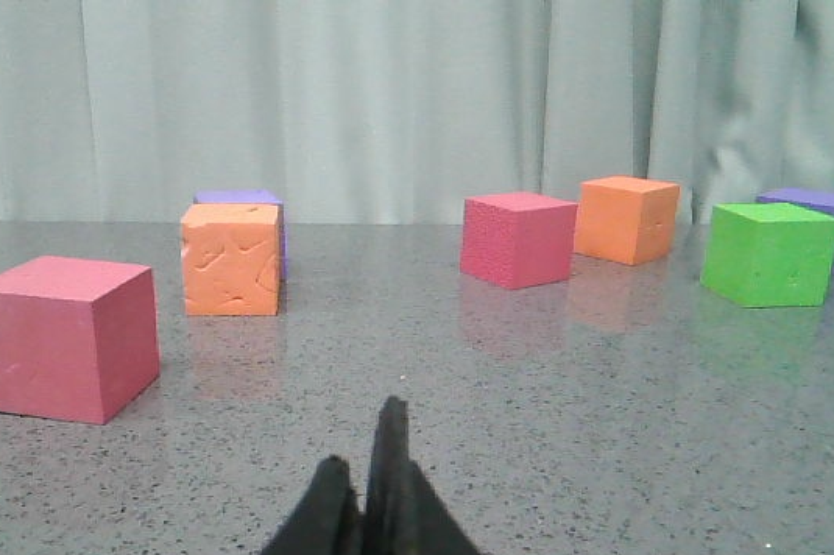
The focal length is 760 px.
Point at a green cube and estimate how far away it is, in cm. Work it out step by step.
Location: (770, 254)
Edges: (758, 307), (780, 203)
Size in pixels = √((780 - 758)² + (307 - 203)²) = 106 px
True size ≈ 7.8 cm
Distance = focal length · true size / size in pixels = 760 · 7.8 / 106 = 55.9 cm
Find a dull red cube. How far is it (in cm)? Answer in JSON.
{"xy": [64, 337], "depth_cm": 34.4}
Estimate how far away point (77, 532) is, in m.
0.279
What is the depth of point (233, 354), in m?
0.441
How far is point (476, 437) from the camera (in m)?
0.351
